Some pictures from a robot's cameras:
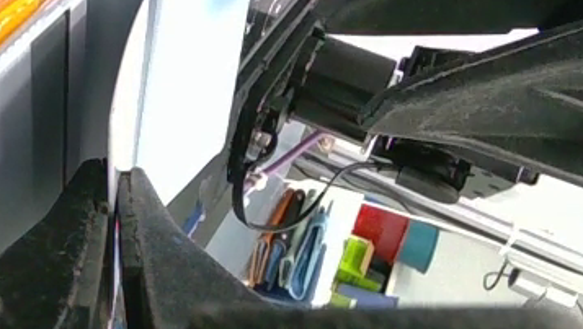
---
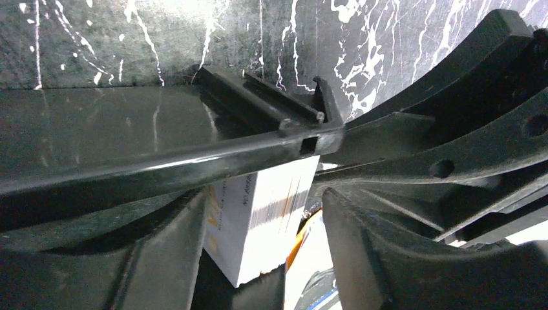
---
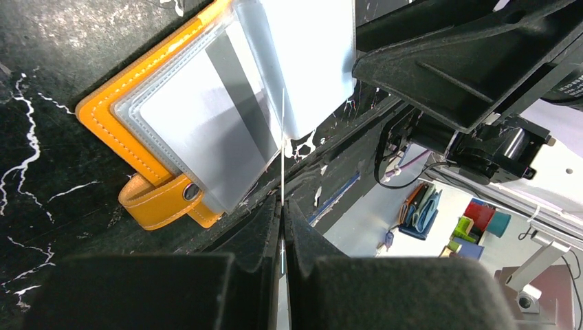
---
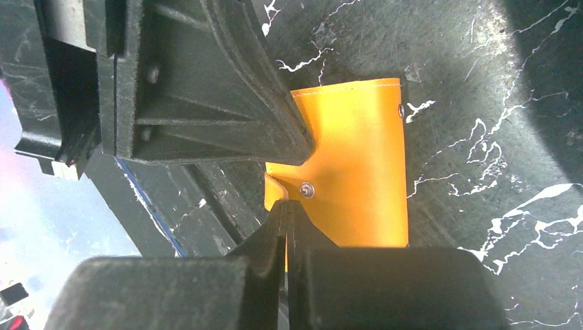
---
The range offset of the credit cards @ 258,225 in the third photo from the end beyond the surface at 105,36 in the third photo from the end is 2.5 centimeters.
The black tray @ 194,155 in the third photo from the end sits 8.2 centimeters from the camera.
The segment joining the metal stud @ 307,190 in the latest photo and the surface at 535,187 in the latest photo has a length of 10.6 centimeters.
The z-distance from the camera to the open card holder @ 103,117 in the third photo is 10.6 centimeters.
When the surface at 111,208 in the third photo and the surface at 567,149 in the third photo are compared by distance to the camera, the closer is the surface at 111,208 in the third photo.
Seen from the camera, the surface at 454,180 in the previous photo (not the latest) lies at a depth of 68.8 centimeters.
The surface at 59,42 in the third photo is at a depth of 9.0 centimeters.
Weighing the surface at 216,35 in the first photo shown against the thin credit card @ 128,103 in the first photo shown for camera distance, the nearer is the thin credit card @ 128,103 in the first photo shown.
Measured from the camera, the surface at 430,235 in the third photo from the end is 14.8 centimeters away.
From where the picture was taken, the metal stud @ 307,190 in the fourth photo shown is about 15.4 centimeters away.
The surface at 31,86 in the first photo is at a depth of 12.1 centimeters.
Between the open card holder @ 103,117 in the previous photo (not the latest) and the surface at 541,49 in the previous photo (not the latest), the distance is 20.6 centimeters.
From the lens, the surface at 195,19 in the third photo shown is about 11.6 centimeters away.
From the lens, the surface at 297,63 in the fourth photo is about 17.3 centimeters away.
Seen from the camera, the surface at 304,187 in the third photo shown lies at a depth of 28.1 centimeters.
